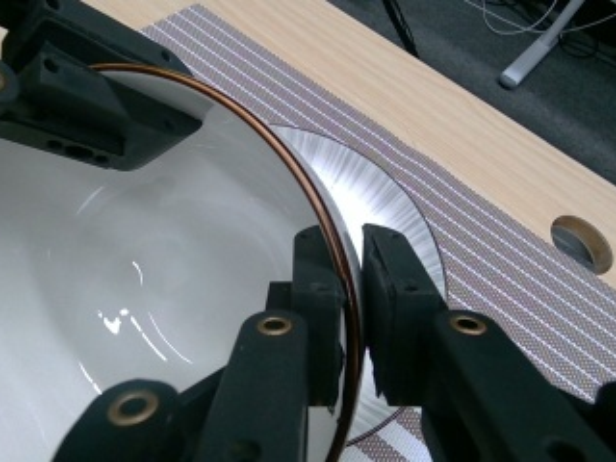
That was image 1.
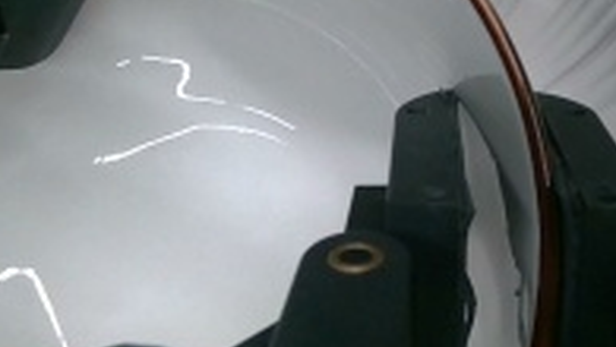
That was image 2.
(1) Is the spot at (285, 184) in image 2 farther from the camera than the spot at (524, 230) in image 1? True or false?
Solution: false
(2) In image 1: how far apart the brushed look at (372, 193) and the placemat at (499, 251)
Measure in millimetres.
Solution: 102
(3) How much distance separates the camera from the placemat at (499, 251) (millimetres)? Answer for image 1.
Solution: 287
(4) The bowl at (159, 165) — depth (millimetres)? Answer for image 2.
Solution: 147
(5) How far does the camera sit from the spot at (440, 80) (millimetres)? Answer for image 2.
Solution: 97
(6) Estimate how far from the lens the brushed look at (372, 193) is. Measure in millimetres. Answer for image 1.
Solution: 260
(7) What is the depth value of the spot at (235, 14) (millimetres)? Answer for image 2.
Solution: 123
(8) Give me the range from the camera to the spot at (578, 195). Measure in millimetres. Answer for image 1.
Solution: 335
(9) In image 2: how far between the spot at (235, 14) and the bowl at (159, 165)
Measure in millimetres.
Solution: 39
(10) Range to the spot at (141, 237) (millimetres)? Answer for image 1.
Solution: 135
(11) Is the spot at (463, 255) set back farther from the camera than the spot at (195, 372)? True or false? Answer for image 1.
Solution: true
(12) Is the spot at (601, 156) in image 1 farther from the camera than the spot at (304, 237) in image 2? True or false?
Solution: true
